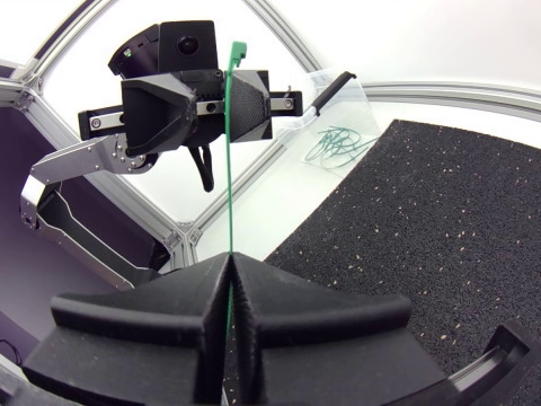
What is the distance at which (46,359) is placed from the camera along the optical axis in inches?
0.93

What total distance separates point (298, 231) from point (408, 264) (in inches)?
9.35

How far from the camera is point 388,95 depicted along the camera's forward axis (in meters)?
0.583

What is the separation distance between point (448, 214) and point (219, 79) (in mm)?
331

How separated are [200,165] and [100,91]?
24.80 inches

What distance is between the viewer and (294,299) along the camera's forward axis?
5.2 cm

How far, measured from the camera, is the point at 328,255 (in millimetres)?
406

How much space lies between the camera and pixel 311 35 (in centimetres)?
66.6

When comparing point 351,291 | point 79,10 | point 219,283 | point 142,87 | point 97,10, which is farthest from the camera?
point 97,10

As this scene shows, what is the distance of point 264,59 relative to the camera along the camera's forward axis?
2.417ft

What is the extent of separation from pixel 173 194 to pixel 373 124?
0.620 m

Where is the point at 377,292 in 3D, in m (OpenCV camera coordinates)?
(0.143, 0.118, 0.304)

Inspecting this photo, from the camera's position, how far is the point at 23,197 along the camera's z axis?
0.267 m

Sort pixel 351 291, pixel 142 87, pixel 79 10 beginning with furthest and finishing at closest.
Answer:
pixel 79 10
pixel 351 291
pixel 142 87

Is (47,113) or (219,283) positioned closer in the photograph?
(219,283)

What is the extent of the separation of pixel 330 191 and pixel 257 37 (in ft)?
1.827

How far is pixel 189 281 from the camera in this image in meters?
0.064

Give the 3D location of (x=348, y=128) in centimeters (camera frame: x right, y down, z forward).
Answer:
(20.4, -18.7, 61.5)

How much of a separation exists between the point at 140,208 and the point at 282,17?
76.5cm

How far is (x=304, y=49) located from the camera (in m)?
0.735

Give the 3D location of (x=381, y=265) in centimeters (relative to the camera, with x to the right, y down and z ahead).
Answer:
(15.6, 8.7, 32.7)

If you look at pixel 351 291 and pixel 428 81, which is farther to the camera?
pixel 428 81

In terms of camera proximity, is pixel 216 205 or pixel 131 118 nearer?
pixel 131 118
